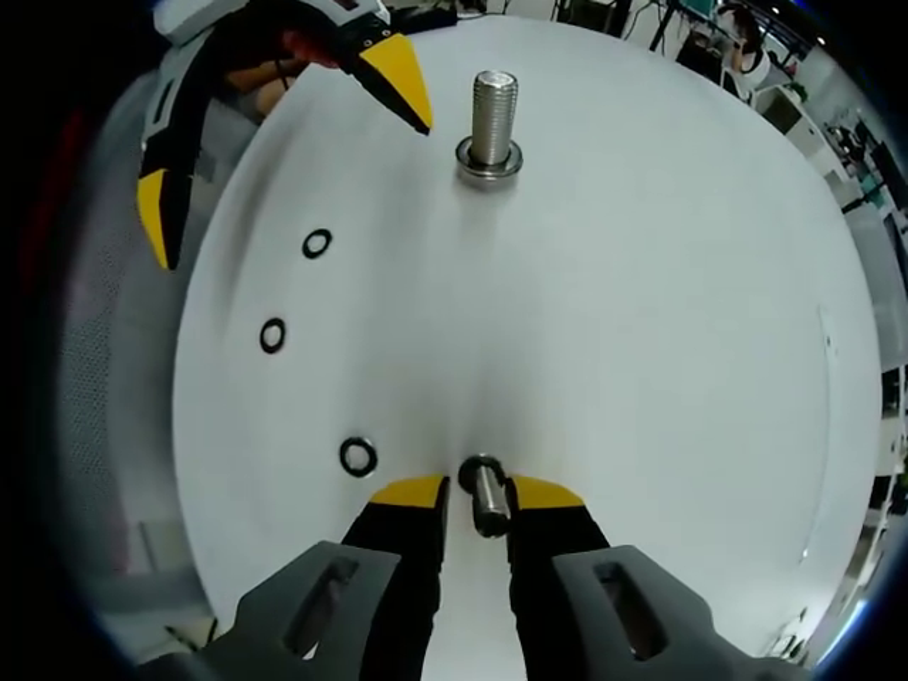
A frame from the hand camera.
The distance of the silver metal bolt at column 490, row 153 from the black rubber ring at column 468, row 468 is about 0.150m.
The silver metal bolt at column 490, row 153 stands 0.064m high.
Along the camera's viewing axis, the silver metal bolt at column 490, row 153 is 0.129m out.
